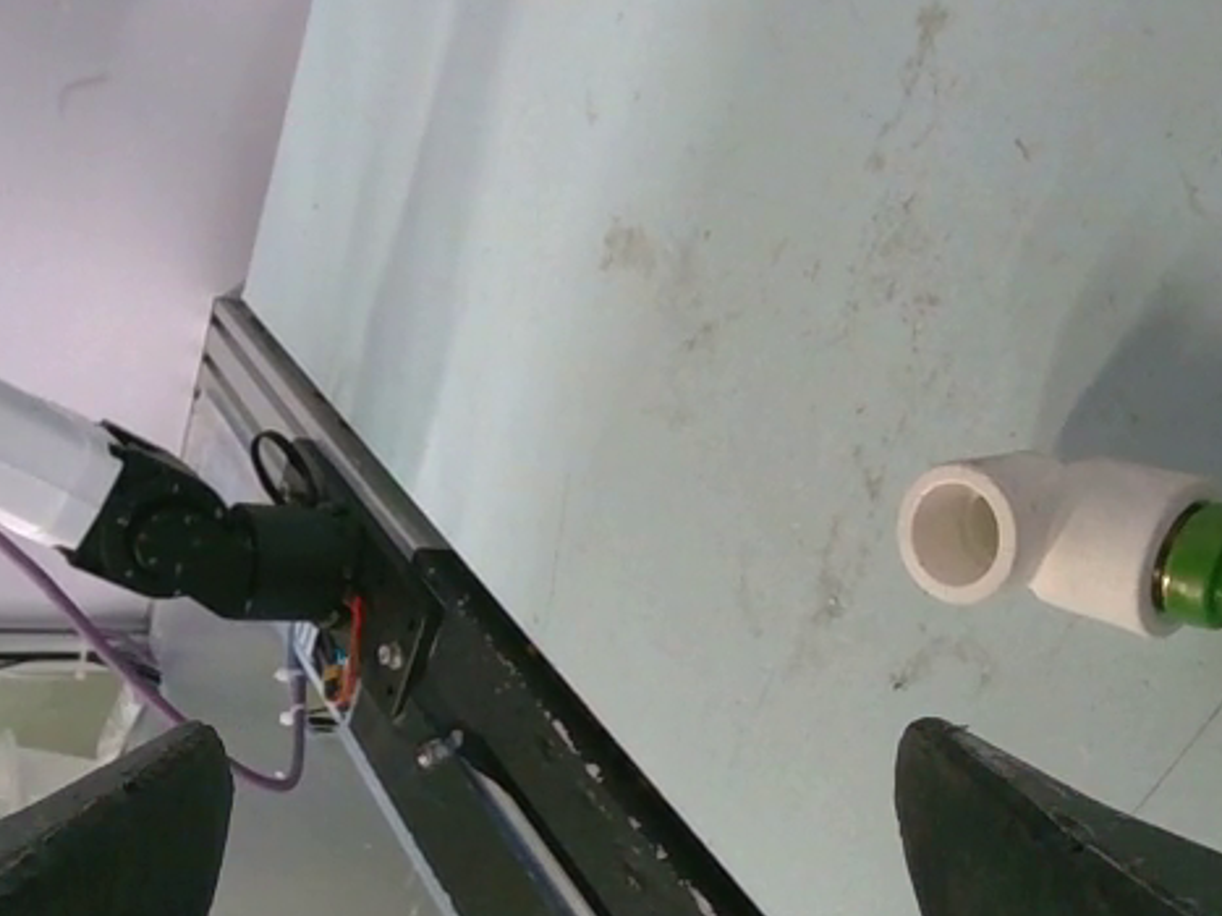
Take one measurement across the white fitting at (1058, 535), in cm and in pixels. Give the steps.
True size ≈ 5.8 cm
Endpoints: (900, 510), (1159, 552)
Apparent size = sqrt((1159 - 900)^2 + (552 - 510)^2) = 262 px
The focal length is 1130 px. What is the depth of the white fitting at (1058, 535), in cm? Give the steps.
Depth = focal length * true size / apparent size = 1130 * 5.8 / 262 = 25.0 cm
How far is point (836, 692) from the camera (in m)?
0.35
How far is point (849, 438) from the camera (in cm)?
35.2
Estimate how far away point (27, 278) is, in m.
0.76
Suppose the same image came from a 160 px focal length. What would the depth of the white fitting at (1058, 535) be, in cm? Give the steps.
Depth = focal length * true size / apparent size = 160 * 5.8 / 262 = 3.5 cm
